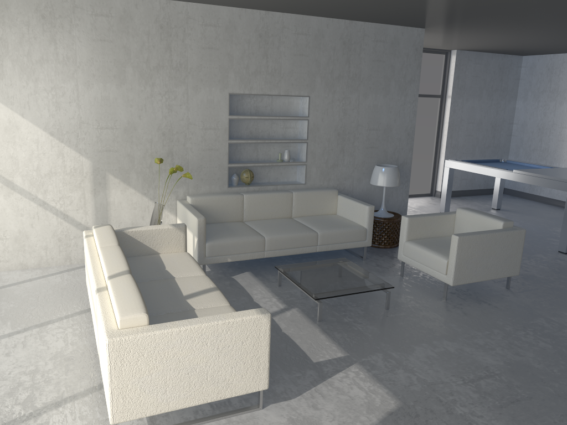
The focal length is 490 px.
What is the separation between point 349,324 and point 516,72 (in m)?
7.06

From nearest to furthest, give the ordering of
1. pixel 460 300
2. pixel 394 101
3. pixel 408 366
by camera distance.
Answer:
pixel 408 366
pixel 460 300
pixel 394 101

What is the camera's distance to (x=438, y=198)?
860 cm

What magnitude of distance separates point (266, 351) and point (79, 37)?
3371 millimetres

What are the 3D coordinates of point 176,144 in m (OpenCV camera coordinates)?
(-1.07, -0.68, 4.93)

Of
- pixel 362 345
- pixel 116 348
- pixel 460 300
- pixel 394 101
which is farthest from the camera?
pixel 394 101

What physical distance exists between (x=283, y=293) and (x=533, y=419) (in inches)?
83.8

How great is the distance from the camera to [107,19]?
14.5 feet

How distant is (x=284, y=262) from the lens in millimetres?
5064

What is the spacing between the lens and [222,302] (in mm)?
3151

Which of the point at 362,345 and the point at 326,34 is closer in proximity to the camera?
the point at 362,345

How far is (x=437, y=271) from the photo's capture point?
4292 millimetres

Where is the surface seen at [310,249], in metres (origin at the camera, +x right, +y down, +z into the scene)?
(0.27, 0.37, 4.88)

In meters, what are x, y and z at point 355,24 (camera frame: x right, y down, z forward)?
(0.79, -2.09, 5.43)

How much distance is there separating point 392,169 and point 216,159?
1964 mm

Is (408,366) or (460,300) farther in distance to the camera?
(460,300)

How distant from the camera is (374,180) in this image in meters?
5.58

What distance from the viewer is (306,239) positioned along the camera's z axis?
15.8 ft

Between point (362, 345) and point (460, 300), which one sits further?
point (460, 300)

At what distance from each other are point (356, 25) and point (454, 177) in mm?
4225

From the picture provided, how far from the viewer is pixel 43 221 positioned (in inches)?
180

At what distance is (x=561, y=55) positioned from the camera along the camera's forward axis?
26.5ft

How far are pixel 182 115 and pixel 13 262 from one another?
2.09 meters
